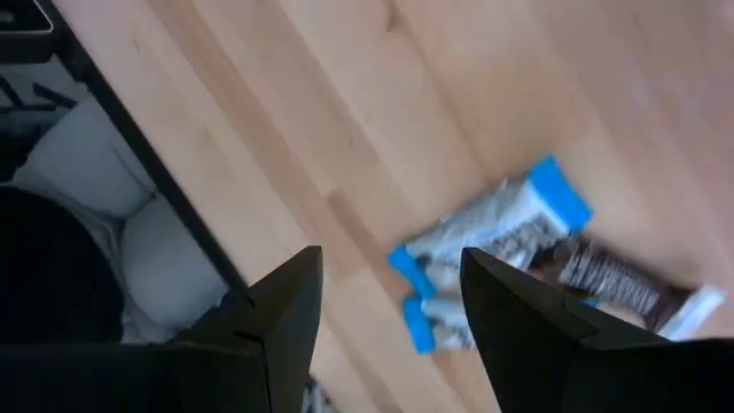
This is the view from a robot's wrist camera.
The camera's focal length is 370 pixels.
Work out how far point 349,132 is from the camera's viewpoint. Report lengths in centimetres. The depth is 19 cm.
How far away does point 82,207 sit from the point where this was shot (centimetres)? Close to 63 cm.
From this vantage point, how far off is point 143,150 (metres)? I'd say 0.26 m.
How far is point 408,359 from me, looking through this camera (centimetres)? Its depth is about 23 cm.
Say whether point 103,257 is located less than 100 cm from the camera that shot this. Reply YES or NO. YES
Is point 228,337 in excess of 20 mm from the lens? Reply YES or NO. YES
